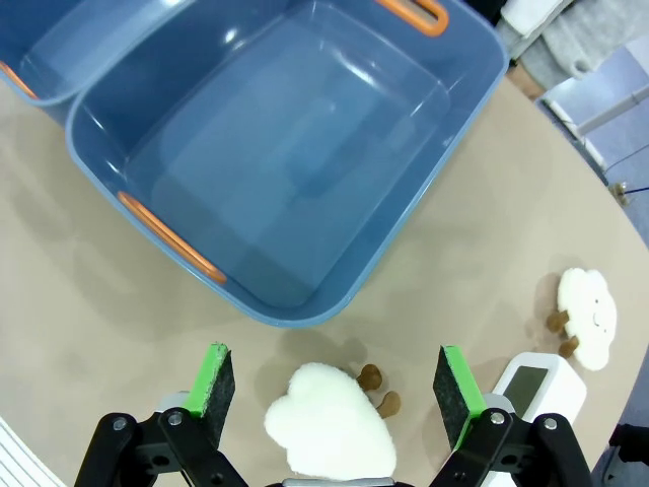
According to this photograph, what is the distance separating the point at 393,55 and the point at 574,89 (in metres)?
1.640

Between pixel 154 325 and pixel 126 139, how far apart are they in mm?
143

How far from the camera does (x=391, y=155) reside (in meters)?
0.295

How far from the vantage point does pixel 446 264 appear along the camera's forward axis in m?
0.293

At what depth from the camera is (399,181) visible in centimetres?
29.1

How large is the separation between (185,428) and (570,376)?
0.935 ft

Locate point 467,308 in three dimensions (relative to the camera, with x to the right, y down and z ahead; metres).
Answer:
(0.119, 0.049, 0.290)

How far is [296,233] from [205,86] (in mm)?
147

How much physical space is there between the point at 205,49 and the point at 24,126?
197mm

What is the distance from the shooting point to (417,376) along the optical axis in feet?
0.903

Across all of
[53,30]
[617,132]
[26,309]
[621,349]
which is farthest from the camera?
[617,132]

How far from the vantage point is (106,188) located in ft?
0.562

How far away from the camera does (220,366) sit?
12.5 cm

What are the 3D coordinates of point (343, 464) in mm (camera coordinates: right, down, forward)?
(13, 151, 229)

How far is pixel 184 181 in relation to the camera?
265 millimetres

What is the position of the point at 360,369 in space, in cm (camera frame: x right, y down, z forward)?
(2.7, 9.1, 26.9)

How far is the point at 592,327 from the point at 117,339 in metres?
0.421

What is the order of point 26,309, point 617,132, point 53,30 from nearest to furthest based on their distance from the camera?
point 26,309, point 53,30, point 617,132

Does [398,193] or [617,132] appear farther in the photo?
[617,132]

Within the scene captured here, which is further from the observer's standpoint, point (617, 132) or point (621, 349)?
point (617, 132)

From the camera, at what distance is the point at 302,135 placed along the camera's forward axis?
286 mm

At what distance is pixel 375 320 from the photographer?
27.7 cm

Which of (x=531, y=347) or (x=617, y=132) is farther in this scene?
(x=617, y=132)
